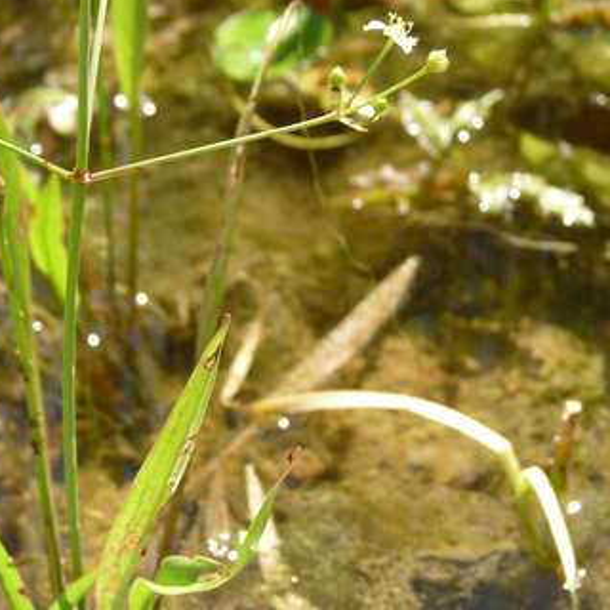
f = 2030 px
[request] Teleop here, how wide is the floating debris located at 353,330 so I can set the jaws in centimetres?
[reply] 0.7 cm
[request] I'd like to know which is nearer the camera: the long green leaf located at 4,225 or the floating debris located at 353,330.
Options: the long green leaf | the floating debris
[reply] the long green leaf
[request] I'd like to know the distance between the long green leaf located at 4,225 and the floating debris located at 353,330.
Options: 12.2 cm | 5.6 cm | 26.6 cm
[reply] 12.2 cm
